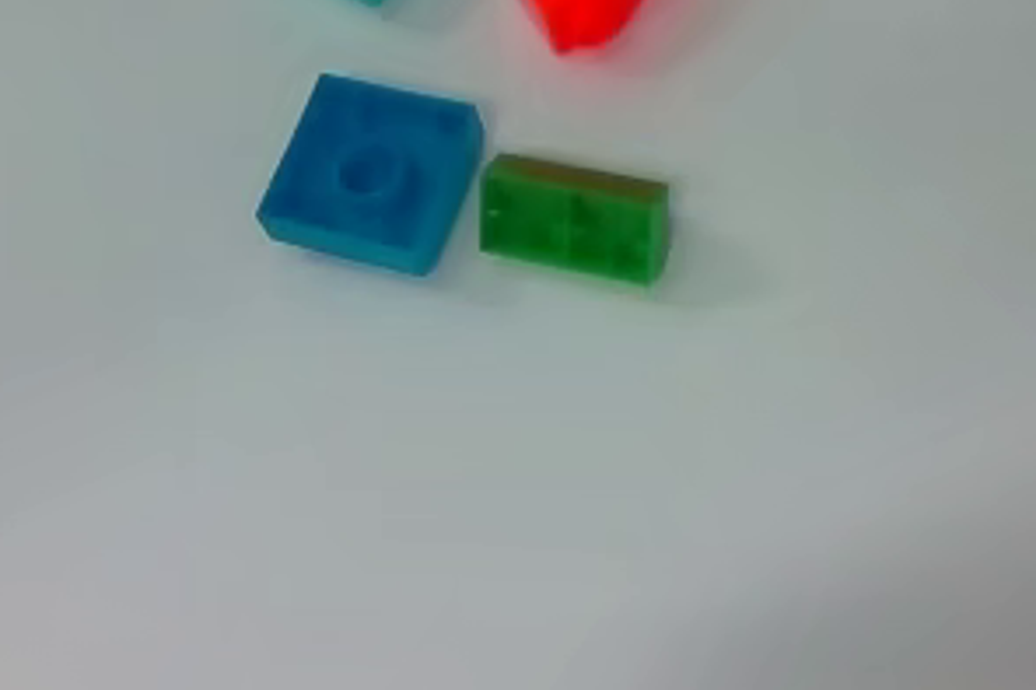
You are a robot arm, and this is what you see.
Grasp planning: width of the blue block at [376, 166], in m? Tell me briefly.
=> Close to 0.034 metres.
